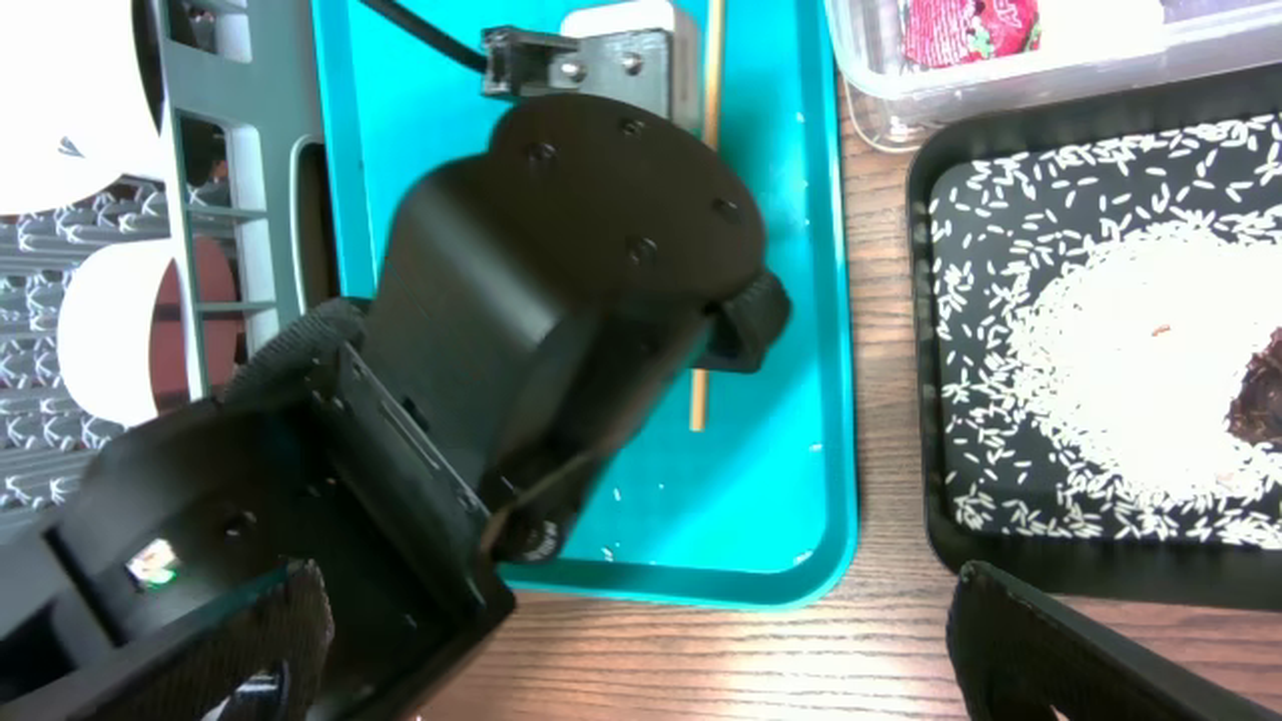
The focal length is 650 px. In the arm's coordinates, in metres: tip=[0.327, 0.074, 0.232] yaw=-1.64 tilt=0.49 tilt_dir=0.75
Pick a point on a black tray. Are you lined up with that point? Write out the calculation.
Black tray: pixel (1114, 569)
Spot straight below the gripper: (816, 386)
Error right in the picture ≈ 0.124 m
Error up in the picture ≈ -0.070 m
Picture right, in the arm's axes = (cos(yaw), sin(yaw)) = (cos(-1.64), sin(-1.64)) = (-0.069, -0.998)
Picture up, in the arm's axes = (-sin(yaw), cos(yaw)) = (0.998, -0.069)
Move = error right * picture right + error up * picture up = 0.124 * (-0.069, -0.998) + (-0.070) * (0.998, -0.069) = (-0.078, -0.119) m
Target = tip + move = (0.327, 0.074) + (-0.078, -0.119) = (0.249, -0.045) m
Length of the move = sqrt((-0.078)^2 + (-0.119)^2) = 0.142 m
Lined up (within 0.02 m)? 0.142 >= 0.02, so no
